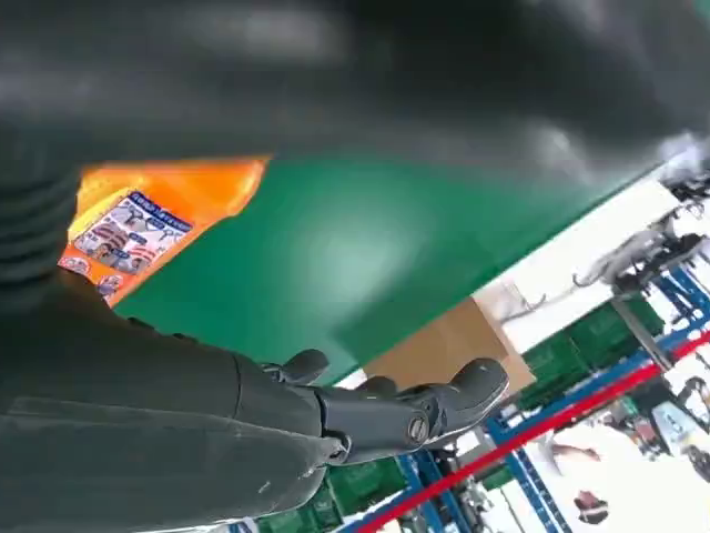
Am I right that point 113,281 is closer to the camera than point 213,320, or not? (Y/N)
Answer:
Y
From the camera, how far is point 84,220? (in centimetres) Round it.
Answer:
27 centimetres or so.
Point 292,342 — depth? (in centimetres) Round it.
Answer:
Point 292,342 sits about 60 centimetres away.
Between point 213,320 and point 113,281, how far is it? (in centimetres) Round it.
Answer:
Straight line: 20 centimetres.
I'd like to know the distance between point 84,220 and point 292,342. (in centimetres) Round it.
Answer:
It comes to 36 centimetres.
